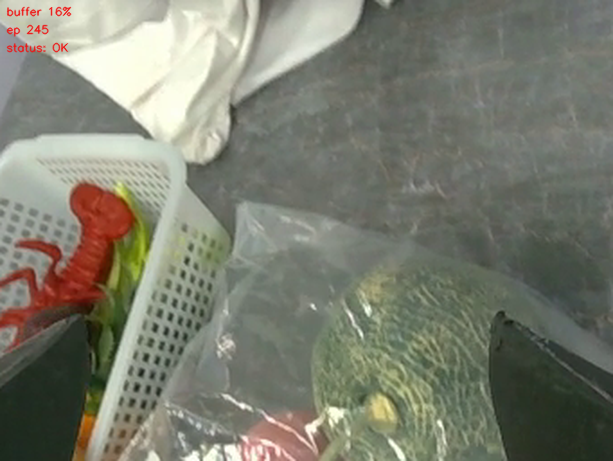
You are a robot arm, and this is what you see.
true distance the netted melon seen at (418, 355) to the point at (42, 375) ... 22 cm.
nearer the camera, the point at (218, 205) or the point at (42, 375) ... The point at (42, 375).
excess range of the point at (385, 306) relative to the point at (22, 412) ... 23 cm.
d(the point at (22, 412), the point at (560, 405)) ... 9 cm.
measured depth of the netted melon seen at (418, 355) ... 32 cm.
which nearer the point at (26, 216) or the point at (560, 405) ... The point at (560, 405).
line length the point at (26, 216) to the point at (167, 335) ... 24 cm.
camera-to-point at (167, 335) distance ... 49 cm.
